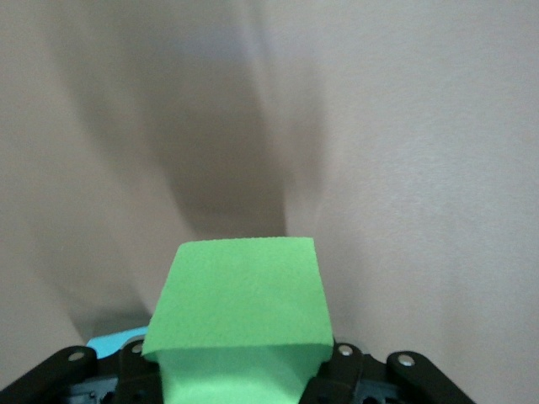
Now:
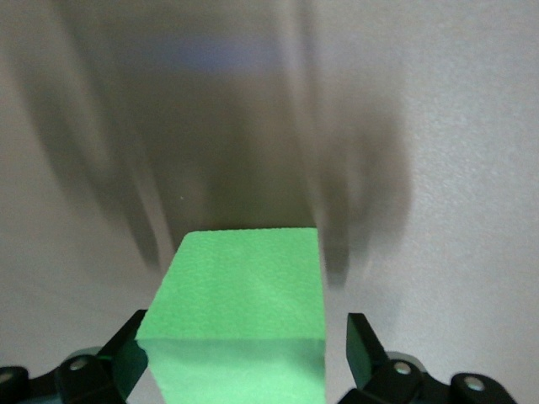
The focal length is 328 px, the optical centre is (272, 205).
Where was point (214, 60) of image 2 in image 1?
[59, 169]
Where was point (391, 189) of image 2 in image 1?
[170, 228]
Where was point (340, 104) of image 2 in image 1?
[126, 185]
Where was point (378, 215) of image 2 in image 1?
[170, 243]
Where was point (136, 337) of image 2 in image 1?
on the gripper
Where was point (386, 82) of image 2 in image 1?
[144, 171]
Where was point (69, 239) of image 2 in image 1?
out of view
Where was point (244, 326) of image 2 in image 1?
moved
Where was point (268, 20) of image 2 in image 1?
[79, 148]
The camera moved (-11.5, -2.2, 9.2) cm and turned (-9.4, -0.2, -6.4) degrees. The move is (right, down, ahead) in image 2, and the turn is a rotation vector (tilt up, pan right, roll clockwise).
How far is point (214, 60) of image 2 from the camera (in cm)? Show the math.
Match in image 1: (59, 169)
Lens distortion: small
Corrected for the turn = (59, 169) rotated by (9.4, 0.2, 6.4) degrees = (61, 89)
Disparity in x = 61 − 214 = -153 px
Pixels from centre = 61 − 272 = -211 px
Depth = (focal length × move right − pixels from centre × move ahead) ÷ disparity = (328 × (-11.5) − (-211) × 9.2) ÷ (-153) = (-3772 − (-1941.2)) ÷ (-153) = -1830.8 ÷ (-153) = 12.0 cm
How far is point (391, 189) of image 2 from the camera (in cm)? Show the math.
Match in image 1: (170, 228)
Lens distortion: small
Corrected for the turn = (170, 228) rotated by (9.4, 0.2, 6.4) degrees = (172, 163)
Disparity in x = 172 − 391 = -219 px
Pixels from centre = 172 − 272 = -100 px
Depth = (focal length × move right − pixels from centre × move ahead) ÷ disparity = (328 × (-11.5) − (-100) × 9.2) ÷ (-219) = (-3772 − (-920)) ÷ (-219) = -2852 ÷ (-219) = 13.0 cm
